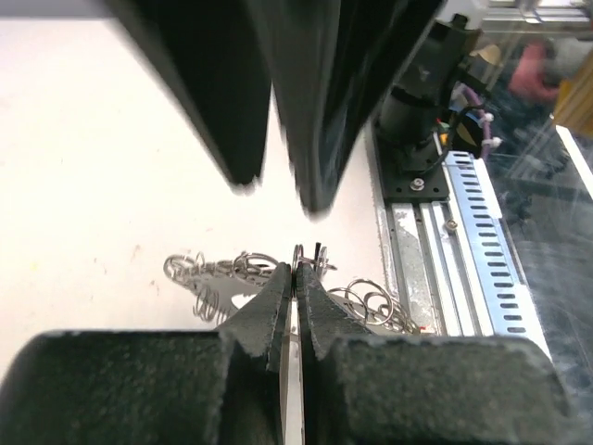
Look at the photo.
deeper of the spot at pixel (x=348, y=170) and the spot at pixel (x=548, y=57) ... spot at pixel (x=548, y=57)
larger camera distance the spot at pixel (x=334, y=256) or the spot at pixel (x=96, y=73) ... spot at pixel (x=96, y=73)
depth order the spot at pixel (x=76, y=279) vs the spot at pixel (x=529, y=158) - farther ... spot at pixel (x=529, y=158)
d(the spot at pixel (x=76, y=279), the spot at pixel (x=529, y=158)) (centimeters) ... 49.9
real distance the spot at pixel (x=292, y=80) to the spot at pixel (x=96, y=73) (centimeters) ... 51.9
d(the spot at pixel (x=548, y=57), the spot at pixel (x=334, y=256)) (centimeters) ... 46.5
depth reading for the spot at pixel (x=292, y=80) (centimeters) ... 7.8
